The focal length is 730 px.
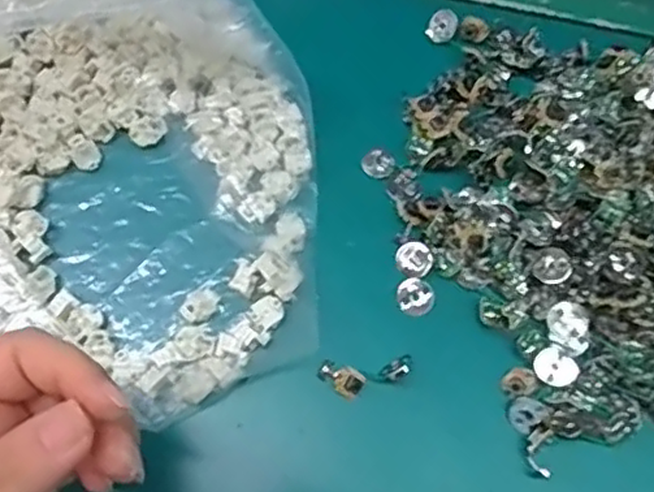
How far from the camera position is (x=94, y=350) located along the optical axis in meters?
0.300

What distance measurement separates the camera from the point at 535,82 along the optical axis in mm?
353

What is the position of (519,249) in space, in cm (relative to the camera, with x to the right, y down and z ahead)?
(8.2, 0.1, 32.0)

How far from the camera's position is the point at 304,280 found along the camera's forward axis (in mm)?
314

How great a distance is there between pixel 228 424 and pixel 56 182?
0.136 m

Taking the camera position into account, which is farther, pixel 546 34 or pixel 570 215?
pixel 546 34

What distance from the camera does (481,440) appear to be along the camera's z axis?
0.304 m

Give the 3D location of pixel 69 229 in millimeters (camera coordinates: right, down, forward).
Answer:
(-118, -7, 327)

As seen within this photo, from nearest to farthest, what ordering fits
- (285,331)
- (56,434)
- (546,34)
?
(56,434) → (285,331) → (546,34)

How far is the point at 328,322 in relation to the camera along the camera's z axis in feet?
1.019

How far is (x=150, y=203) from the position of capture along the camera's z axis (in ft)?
1.083

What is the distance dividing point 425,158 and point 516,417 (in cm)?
12.0

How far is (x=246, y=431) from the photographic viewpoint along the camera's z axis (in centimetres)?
30.4

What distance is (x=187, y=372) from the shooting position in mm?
299

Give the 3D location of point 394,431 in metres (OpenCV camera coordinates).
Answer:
(0.028, 0.077, 0.308)

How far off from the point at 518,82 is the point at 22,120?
23.5 cm

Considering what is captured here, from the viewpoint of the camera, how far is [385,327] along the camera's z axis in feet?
1.030

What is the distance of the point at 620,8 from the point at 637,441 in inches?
8.26

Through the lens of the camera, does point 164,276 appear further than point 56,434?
Yes

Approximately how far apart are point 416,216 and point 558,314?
7.2 centimetres

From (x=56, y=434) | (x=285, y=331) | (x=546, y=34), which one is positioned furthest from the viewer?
(x=546, y=34)

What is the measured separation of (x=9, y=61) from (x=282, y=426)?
21.4 cm
